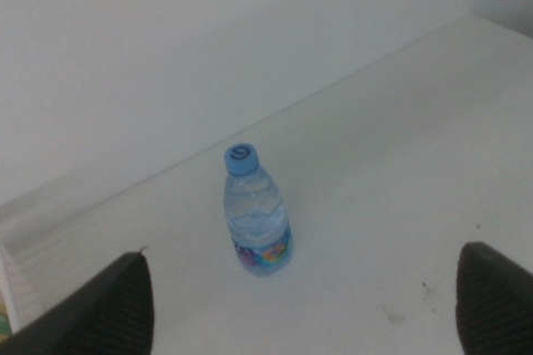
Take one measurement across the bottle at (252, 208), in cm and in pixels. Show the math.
True span ≈ 5.9 cm
Endpoints: (226, 218), (281, 199)
Apparent span = √((281 - 226)² + (218 - 199)²) = 58 px
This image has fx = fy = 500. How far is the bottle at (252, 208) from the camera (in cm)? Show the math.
Depth = focal length × true span / apparent span = 500 × 5.9 / 58 = 50.9 cm
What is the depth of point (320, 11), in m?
0.726
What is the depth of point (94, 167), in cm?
66.6
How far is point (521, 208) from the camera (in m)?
0.568
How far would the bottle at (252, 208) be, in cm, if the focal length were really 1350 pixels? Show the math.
Depth = focal length × true span / apparent span = 1350 × 5.9 / 58 = 137.3 cm
